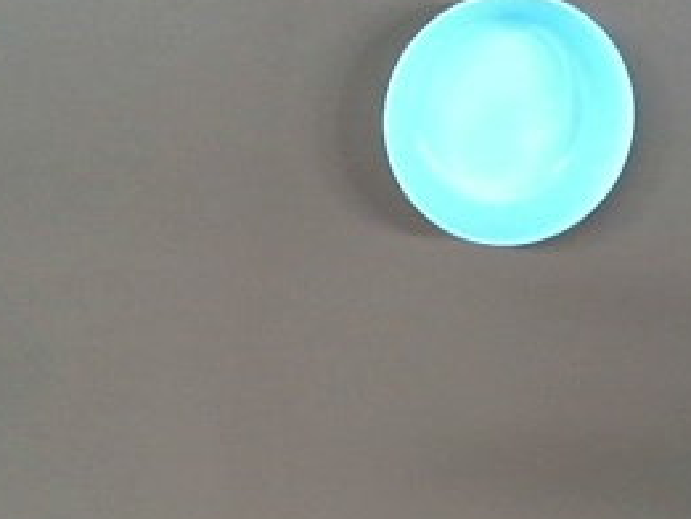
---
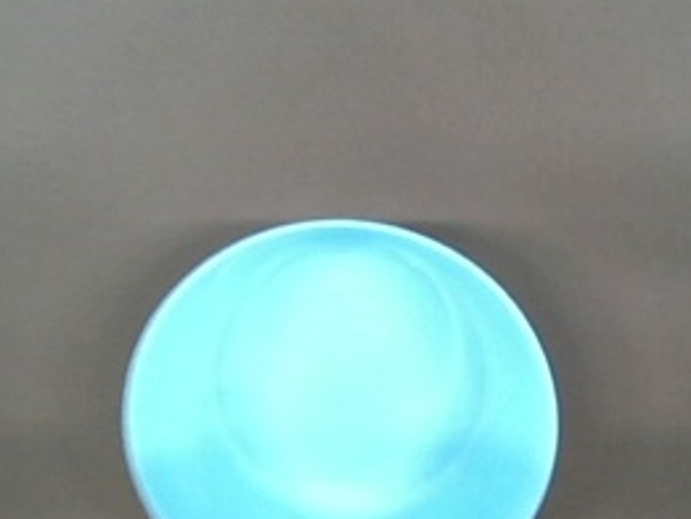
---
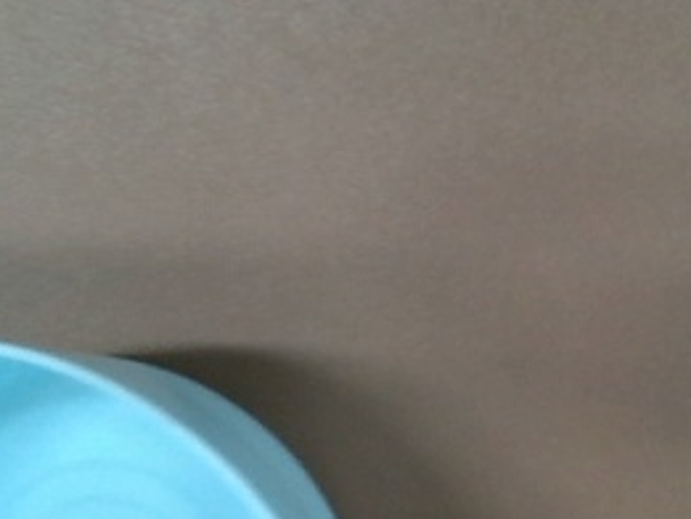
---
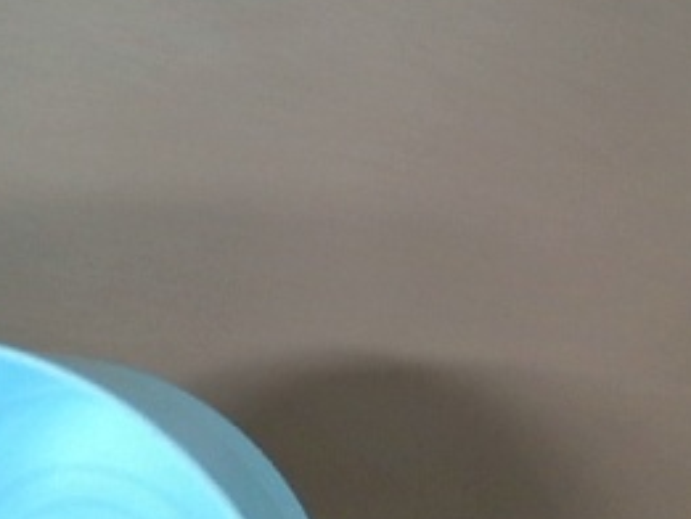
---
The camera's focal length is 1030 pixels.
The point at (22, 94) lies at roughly 0.24 m from the camera.
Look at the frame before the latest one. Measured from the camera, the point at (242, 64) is 0.17 m away.
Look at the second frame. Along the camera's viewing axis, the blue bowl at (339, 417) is 0.32 m out.
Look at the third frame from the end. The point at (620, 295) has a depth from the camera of 0.31 m.
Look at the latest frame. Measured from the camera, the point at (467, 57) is 0.20 m away.
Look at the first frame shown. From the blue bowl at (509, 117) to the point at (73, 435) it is 0.30 m.
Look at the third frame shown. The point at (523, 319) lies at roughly 0.17 m from the camera.
